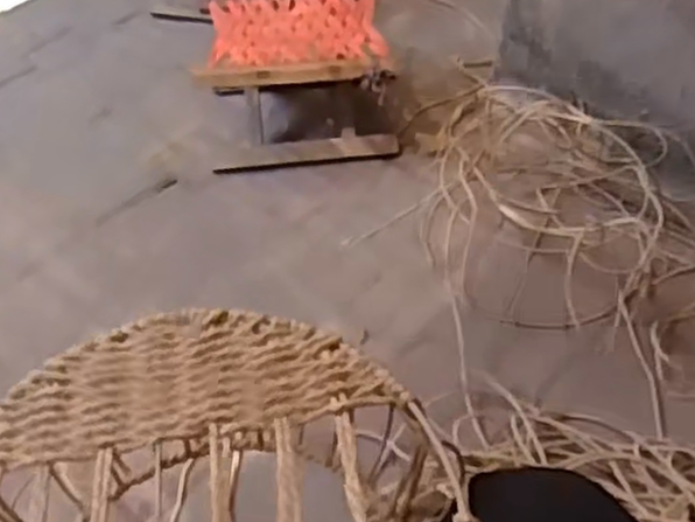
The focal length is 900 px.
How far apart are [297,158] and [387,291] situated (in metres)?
0.289

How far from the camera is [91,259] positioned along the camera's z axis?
1268 millimetres

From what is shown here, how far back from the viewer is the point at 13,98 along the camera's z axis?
1.516 m

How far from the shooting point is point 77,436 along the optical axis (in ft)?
1.590

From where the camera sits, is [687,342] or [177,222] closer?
[687,342]

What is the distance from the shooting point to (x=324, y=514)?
0.969m

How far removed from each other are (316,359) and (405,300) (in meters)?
0.687

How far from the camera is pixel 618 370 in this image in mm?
1127

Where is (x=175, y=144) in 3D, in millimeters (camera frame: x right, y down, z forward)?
(-273, -185, 1402)

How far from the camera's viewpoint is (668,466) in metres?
1.033

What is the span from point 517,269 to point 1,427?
84.3cm

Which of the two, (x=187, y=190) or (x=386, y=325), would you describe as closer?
(x=386, y=325)

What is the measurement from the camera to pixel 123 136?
142.8 cm

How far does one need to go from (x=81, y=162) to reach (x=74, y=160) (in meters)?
0.014

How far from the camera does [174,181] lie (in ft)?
4.456

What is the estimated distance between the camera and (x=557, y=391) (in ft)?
3.582

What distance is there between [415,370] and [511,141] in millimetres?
416

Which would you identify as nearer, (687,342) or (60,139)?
(687,342)

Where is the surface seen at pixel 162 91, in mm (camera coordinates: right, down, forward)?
(-317, -289, 1508)

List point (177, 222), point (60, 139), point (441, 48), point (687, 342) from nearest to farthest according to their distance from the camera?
point (687, 342)
point (177, 222)
point (60, 139)
point (441, 48)

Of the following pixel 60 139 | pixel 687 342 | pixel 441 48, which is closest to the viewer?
pixel 687 342

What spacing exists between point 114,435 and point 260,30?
91.7cm

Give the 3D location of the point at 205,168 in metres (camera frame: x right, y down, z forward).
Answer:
(-0.218, -0.142, 1.366)
